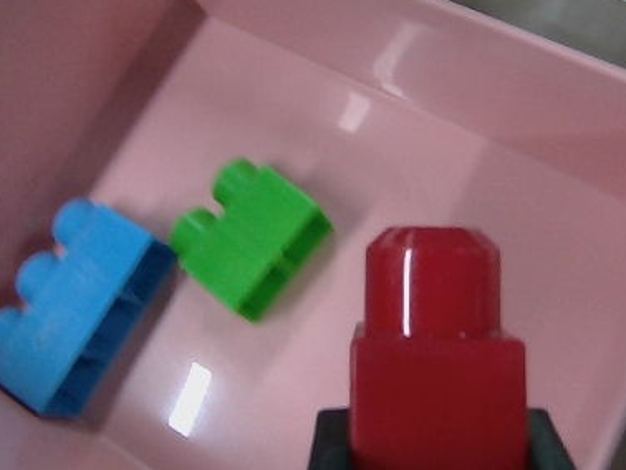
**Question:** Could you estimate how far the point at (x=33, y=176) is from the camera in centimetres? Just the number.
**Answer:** 44.0

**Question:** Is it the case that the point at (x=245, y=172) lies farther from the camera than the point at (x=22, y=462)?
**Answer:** Yes.

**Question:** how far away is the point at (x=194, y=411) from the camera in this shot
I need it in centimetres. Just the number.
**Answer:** 38.9

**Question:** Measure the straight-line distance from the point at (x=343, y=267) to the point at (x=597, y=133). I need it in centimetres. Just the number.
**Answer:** 14.1

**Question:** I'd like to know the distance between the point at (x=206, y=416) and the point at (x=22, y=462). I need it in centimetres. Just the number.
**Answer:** 9.2

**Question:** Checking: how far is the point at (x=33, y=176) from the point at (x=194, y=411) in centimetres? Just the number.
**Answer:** 16.2

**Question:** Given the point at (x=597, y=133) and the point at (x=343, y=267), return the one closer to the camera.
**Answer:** point at (x=597, y=133)

